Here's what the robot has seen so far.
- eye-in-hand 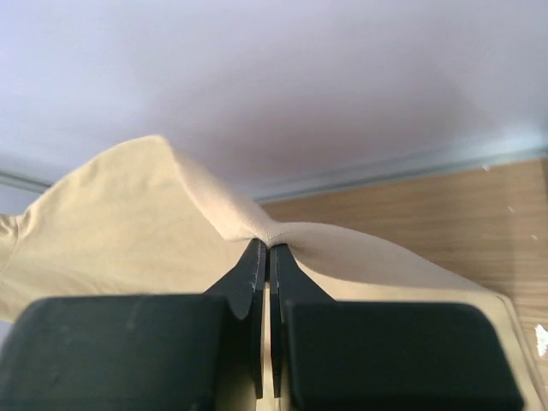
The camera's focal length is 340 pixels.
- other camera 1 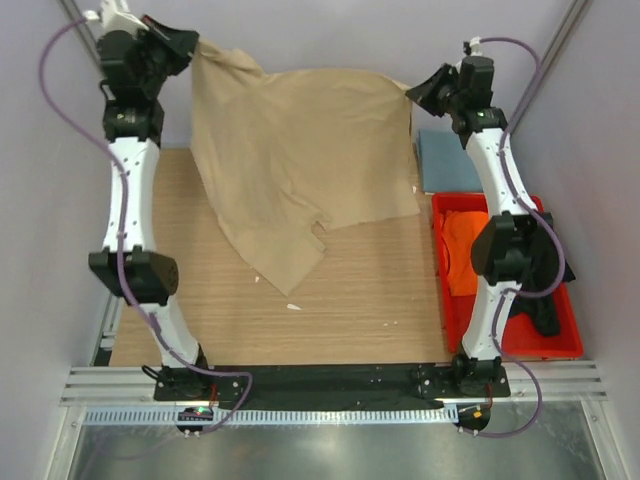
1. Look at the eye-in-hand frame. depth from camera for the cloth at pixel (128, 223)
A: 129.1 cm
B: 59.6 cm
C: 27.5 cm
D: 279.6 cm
C
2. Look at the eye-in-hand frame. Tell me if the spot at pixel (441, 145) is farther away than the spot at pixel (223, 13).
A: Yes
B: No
A
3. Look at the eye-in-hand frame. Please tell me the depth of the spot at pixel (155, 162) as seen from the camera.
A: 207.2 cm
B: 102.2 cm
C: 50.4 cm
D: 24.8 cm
D
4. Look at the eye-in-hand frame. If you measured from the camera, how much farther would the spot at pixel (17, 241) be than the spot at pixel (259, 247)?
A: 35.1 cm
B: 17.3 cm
B
